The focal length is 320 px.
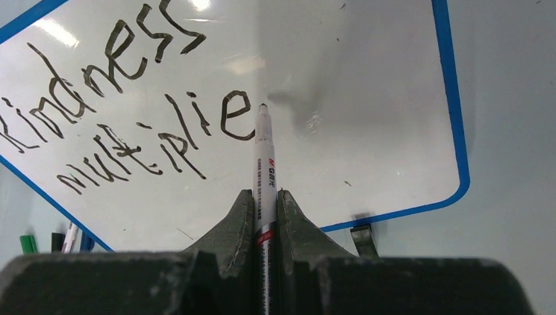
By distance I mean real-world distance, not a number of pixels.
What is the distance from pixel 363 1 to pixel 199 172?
0.142 metres

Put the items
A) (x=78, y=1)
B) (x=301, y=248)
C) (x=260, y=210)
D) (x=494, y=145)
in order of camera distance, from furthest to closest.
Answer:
(x=494, y=145), (x=78, y=1), (x=260, y=210), (x=301, y=248)

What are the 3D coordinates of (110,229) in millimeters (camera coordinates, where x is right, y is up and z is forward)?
(-143, -61, 267)

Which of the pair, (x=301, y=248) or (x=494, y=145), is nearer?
(x=301, y=248)

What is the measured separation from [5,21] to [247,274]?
2.223 feet

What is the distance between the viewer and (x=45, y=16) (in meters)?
0.161

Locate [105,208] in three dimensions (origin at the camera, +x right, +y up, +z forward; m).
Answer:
(-0.138, -0.041, 0.251)

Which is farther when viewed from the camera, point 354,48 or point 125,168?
point 125,168

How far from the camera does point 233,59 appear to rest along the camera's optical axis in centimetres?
16.6

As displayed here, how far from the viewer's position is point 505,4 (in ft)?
0.784

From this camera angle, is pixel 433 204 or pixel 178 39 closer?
pixel 178 39

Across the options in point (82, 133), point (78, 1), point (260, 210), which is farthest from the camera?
point (82, 133)

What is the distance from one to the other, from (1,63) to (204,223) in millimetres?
163

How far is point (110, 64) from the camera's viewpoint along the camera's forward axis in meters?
0.174

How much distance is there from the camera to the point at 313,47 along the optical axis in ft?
0.522

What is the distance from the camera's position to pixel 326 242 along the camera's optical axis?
87 millimetres

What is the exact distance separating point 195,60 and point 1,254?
0.454 metres

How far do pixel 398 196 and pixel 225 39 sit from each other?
0.481ft

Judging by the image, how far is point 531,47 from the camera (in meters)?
0.228

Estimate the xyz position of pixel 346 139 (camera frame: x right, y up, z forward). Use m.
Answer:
(0.040, 0.011, 0.190)

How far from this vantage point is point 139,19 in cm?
15.8

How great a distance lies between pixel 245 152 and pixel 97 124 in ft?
0.317

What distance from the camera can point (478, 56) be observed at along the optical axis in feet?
0.788
